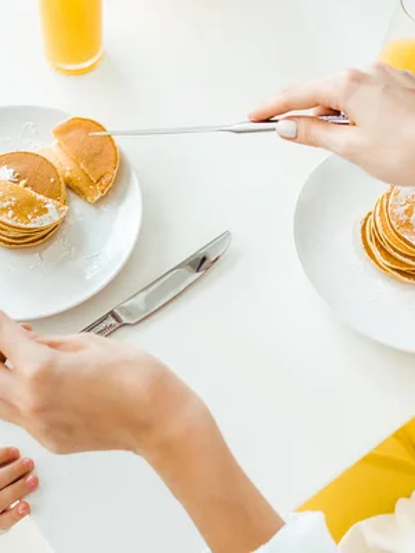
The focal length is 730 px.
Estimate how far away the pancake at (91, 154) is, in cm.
91.3
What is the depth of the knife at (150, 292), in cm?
86.9
